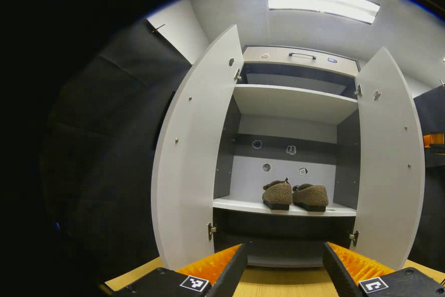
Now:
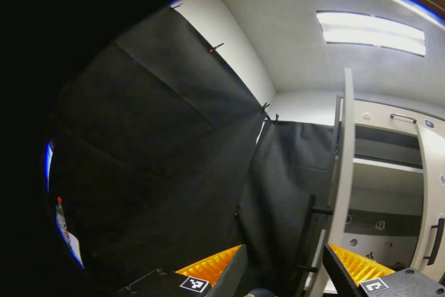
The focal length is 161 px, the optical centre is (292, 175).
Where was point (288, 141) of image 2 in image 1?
hidden
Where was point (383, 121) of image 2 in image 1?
[281, 56]
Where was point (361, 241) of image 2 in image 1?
[273, 166]
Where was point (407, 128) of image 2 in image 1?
[306, 60]
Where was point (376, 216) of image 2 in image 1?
[286, 141]
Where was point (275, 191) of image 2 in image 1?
hidden
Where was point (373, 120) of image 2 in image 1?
[271, 56]
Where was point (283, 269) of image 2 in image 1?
hidden
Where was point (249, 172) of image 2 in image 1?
hidden
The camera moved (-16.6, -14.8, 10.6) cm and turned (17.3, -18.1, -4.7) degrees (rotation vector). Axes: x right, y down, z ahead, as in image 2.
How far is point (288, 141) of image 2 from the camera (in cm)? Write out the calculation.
Same point in image 1: hidden, so can't triangulate
Depth by eye ≈ 115.8 cm
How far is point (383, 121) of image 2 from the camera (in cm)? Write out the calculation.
Same point in image 1: (281, 56)
Lens distortion: too large to triangulate
Depth by eye ≈ 49.2 cm
